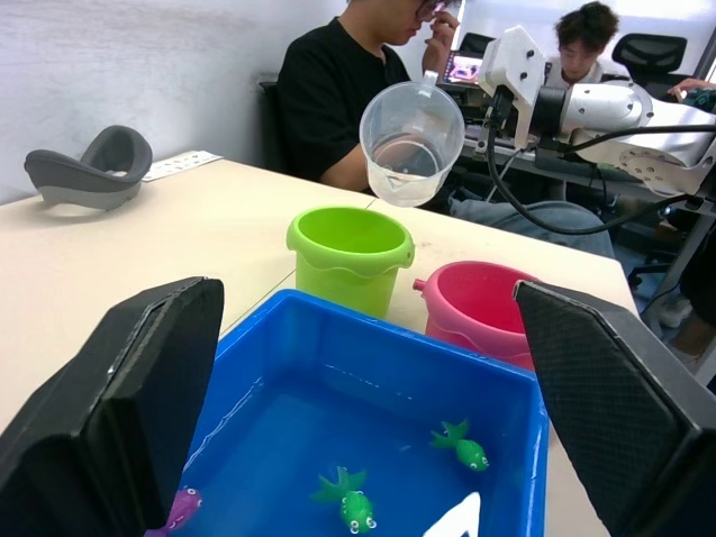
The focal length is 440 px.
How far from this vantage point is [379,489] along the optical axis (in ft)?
0.896

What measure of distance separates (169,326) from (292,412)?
0.270 m

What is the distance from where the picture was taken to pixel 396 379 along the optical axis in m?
0.335

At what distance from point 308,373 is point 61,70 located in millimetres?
584

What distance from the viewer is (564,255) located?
684mm

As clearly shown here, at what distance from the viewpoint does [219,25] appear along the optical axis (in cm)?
82.4

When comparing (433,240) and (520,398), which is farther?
(433,240)

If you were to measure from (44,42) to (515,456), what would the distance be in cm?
73.7

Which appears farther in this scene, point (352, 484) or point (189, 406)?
point (352, 484)

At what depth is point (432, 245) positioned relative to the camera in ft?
2.156

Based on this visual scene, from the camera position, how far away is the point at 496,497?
0.264 m

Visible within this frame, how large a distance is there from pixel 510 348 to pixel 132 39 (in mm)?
738

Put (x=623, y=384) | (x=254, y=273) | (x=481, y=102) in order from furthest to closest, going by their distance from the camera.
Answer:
(x=254, y=273) > (x=481, y=102) > (x=623, y=384)

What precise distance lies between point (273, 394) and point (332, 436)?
55 mm

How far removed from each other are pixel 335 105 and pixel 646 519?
95.5cm

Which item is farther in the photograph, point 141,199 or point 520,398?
point 141,199

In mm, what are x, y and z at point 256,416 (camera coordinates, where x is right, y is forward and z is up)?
(-72, 313, -104)

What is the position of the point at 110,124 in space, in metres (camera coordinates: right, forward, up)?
(-0.397, 0.700, 0.232)

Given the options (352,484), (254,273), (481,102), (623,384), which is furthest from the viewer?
(254,273)

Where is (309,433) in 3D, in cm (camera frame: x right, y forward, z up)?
(-3.4, 30.9, -11.5)

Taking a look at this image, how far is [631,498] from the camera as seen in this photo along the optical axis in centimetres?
6.4

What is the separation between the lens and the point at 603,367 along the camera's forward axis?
0.230 feet

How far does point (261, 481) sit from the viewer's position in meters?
0.271
